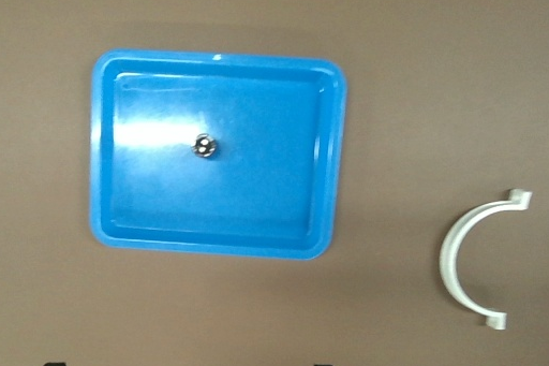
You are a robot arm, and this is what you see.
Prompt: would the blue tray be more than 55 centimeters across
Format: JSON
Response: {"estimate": false}

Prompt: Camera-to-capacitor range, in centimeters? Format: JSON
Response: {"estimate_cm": 53.3}

